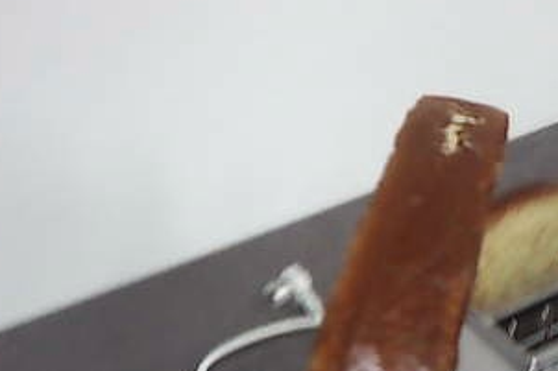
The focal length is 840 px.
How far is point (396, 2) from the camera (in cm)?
87.3
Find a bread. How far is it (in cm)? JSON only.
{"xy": [538, 239], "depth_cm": 52.9}
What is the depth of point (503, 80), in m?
1.00
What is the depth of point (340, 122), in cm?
90.9
